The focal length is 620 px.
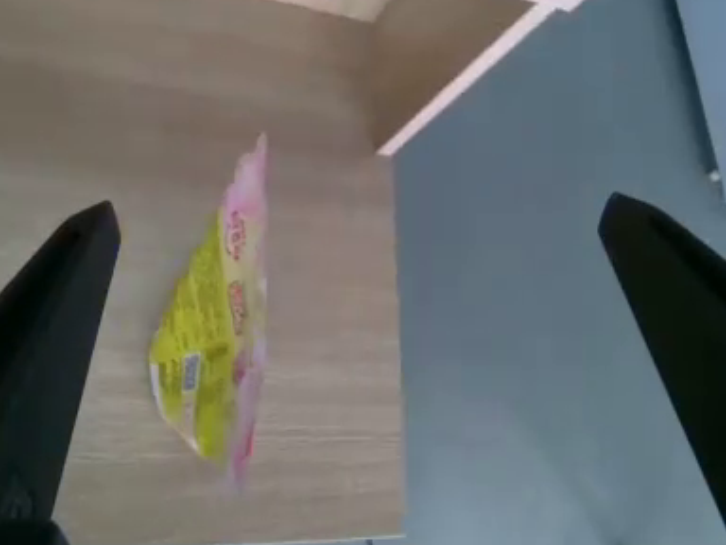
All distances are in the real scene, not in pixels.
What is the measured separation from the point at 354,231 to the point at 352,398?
0.489ft

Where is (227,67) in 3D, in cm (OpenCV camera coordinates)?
(-12.4, -18.7, 54.5)

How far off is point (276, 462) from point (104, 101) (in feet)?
1.065

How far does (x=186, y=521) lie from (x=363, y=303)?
228 millimetres

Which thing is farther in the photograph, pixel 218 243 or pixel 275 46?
pixel 275 46

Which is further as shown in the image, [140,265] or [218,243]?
[140,265]

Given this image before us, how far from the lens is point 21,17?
1.543 feet

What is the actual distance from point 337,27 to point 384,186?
17.0cm

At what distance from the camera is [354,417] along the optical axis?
52.3cm

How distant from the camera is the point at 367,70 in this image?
2.012ft

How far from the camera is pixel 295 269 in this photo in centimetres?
53.2

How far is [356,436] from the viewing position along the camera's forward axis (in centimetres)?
51.9

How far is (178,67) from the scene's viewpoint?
523mm

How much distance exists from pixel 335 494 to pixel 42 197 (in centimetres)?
32.7

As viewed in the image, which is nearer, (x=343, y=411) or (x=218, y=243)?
(x=218, y=243)

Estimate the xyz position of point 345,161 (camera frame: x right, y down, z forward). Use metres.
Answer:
(-0.019, -0.104, 0.579)

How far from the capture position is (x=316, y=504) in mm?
491

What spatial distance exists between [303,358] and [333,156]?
191 mm

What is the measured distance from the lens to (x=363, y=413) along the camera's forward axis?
0.528 m

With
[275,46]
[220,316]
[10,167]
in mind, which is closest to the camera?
[220,316]

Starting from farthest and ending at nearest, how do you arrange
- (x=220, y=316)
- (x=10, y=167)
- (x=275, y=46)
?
(x=275, y=46) > (x=10, y=167) > (x=220, y=316)

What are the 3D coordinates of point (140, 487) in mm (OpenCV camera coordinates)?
(-161, 155, 437)

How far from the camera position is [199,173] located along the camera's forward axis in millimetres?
510
